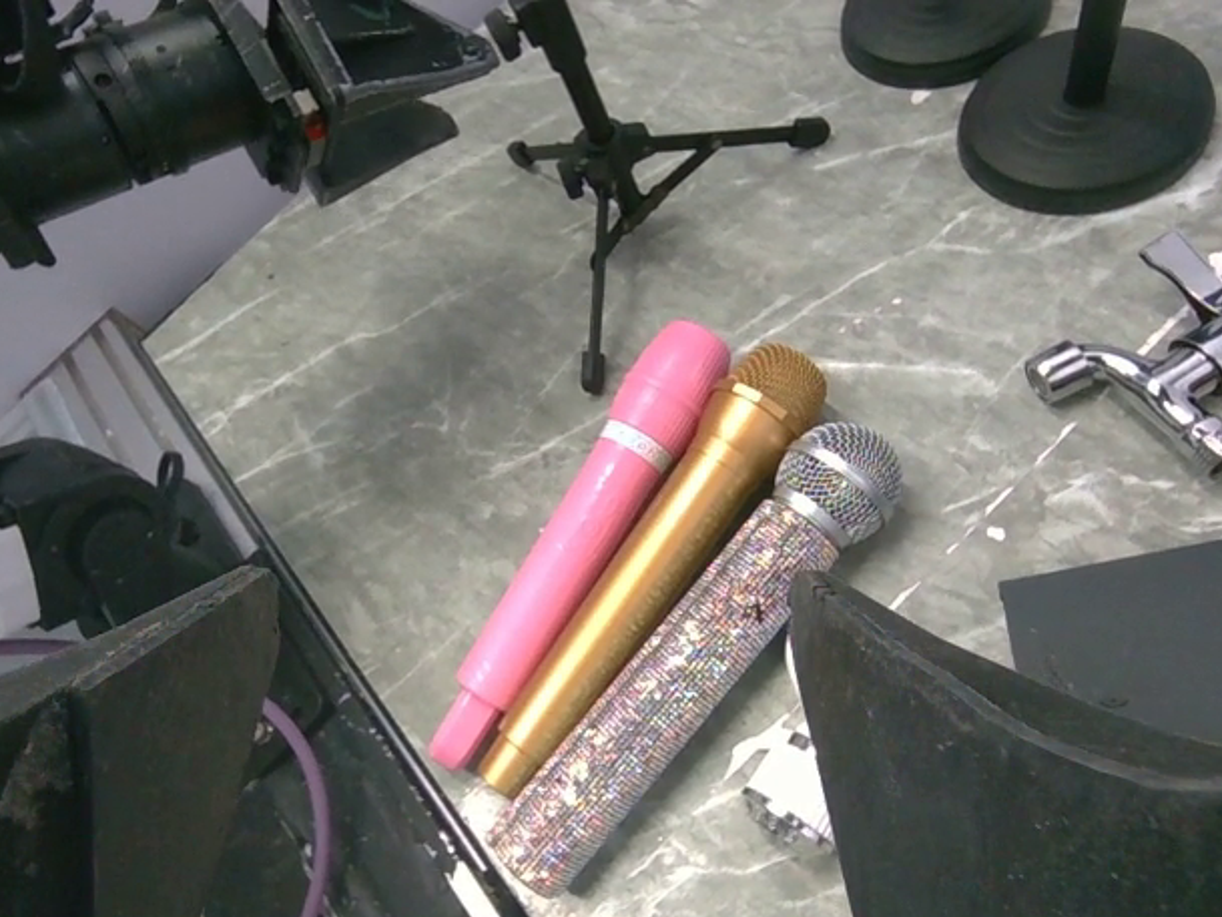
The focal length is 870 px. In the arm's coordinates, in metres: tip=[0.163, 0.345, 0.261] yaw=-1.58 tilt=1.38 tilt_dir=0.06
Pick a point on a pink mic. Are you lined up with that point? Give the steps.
Pink mic: at (596, 526)
Spot straight below the gripper: (761, 785)
Error right in the picture ≈ -0.062 m
Error up in the picture ≈ 0.117 m
Picture right, in the arm's axes = (cos(yaw), sin(yaw)) = (cos(-1.58), sin(-1.58)) = (-0.009, -1.000)
Picture up, in the arm's axes = (-sin(yaw), cos(yaw)) = (1.000, -0.009)
Move = error right · picture right + error up · picture up = -0.062 · (-0.009, -1.000) + 0.117 · (1.000, -0.009) = (0.118, 0.061) m
New position = tip + move = (0.163, 0.345) + (0.118, 0.061) = (0.281, 0.406) m
Length of the move = √(0.118² + 0.061²) = 0.133 m
Lined up (within 0.02 m)? 0.133 ≥ 0.02, so no
